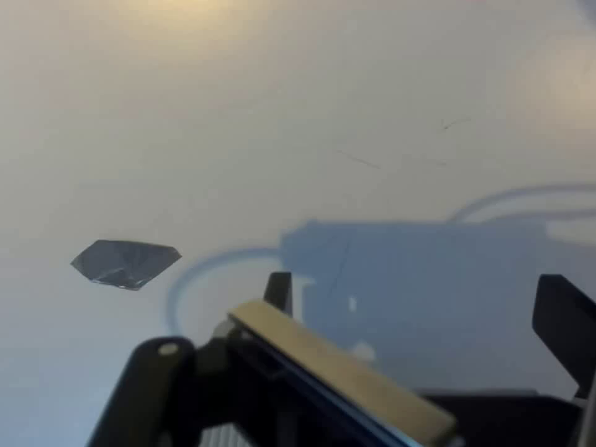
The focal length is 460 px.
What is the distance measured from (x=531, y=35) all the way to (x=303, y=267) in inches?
9.25

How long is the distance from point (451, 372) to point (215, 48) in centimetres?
32.2

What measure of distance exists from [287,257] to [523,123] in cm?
20.3

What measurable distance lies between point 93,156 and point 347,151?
17.8 cm

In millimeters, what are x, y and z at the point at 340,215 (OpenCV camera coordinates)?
(33, -6, 344)

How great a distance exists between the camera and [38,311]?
0.36 meters

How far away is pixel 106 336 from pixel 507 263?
323 millimetres

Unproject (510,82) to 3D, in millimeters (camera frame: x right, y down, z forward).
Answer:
(153, -101, 318)

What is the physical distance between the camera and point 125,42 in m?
0.31

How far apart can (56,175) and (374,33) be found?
24.1 cm

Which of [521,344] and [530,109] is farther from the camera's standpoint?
[521,344]

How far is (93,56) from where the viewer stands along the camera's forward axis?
0.31 metres

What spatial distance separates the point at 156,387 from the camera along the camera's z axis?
0.303 feet

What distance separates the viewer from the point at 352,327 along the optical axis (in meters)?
0.37

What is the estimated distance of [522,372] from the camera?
0.39 m

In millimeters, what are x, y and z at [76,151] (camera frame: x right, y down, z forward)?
(-152, -50, 326)

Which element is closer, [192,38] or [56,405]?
[192,38]

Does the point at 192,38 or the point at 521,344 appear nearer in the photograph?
the point at 192,38

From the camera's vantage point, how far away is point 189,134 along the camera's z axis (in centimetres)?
32.4

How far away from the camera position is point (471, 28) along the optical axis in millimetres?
307

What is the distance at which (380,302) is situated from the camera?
367 mm
